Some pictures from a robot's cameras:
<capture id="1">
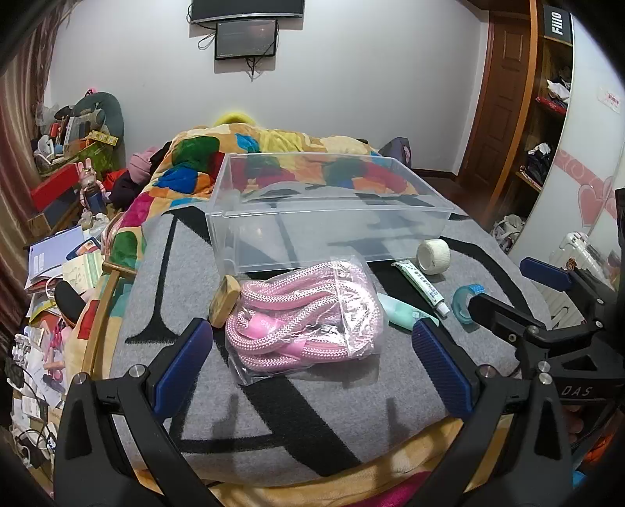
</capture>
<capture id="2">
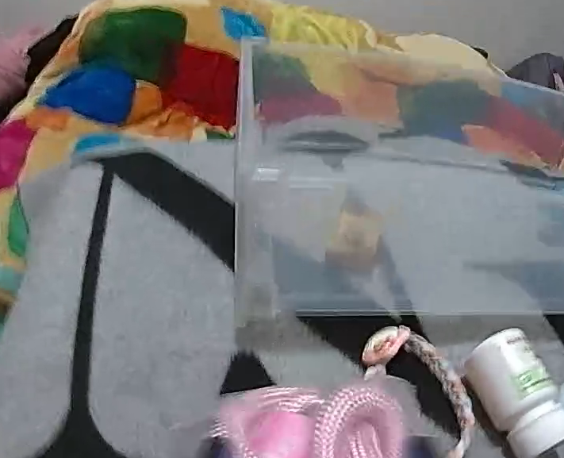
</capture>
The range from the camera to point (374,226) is 0.18 metres.
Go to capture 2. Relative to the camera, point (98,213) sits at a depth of 0.26 metres.
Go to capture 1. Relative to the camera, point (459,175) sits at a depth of 2.10 metres.
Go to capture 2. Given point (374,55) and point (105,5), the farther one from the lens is point (105,5).
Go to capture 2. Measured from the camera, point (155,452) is 0.15 metres away.
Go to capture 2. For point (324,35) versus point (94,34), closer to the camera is point (94,34).
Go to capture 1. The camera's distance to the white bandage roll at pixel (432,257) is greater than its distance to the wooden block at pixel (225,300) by 0.06 metres.
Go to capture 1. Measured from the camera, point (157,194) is 0.54 metres away.
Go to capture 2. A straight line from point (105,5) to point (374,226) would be 0.75 metres long.
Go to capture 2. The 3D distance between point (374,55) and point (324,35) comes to 0.61 metres.
